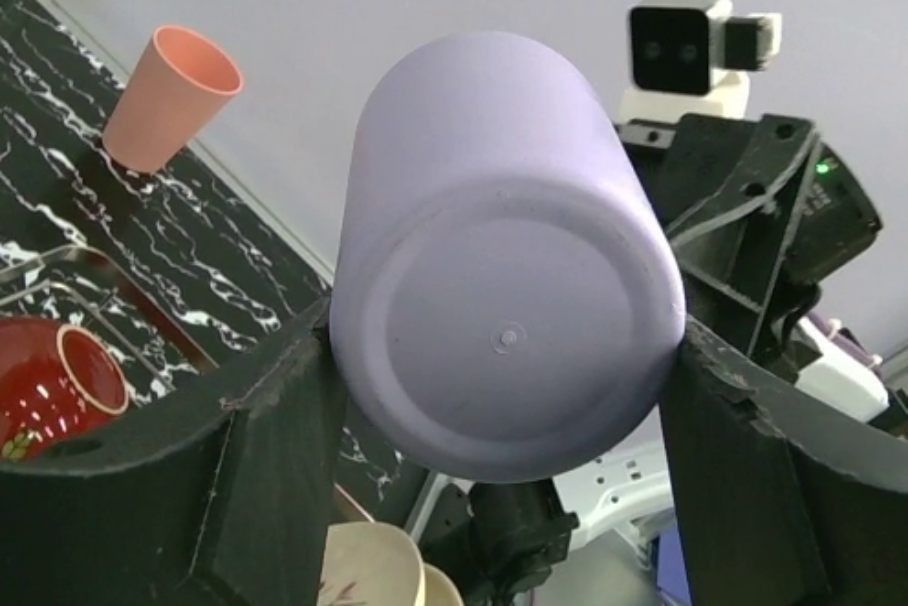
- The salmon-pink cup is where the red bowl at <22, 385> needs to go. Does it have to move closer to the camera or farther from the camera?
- farther
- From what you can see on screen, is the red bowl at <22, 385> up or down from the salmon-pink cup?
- down
